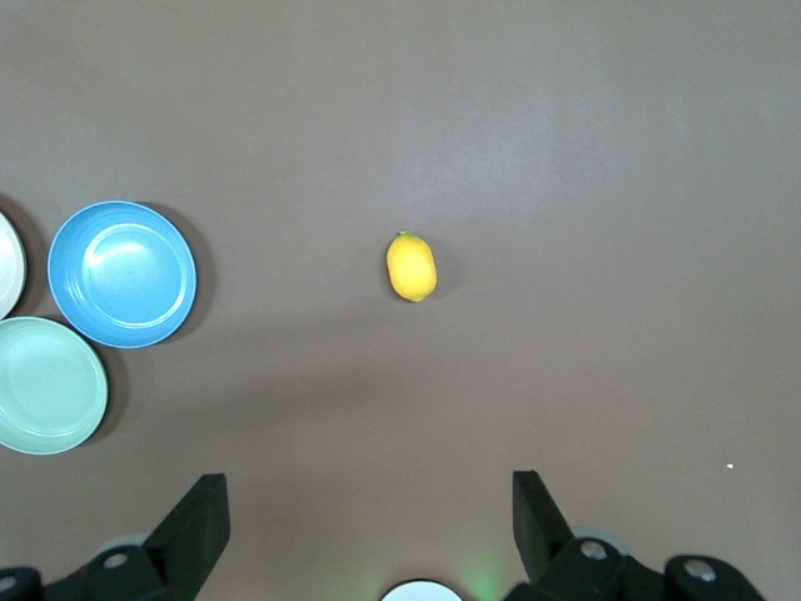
**Facing the lens head-on, would the blue plate at (120, 266) be off to your right or left? Return JSON.**
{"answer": "right"}

**In the sentence 'the lemon is ___ than the blue plate at (120, 266)', which word makes the sentence false, smaller or bigger? Return JSON.**
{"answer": "bigger"}

**Suppose a drawer is sized exactly for the blue plate at (120, 266). Could the lemon go in it? Return JSON.**
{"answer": "yes"}

**After a quarter turn to the right, which edge would the blue plate at (120, 266) be closer to, the top or bottom? Return JSON.**
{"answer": "top"}

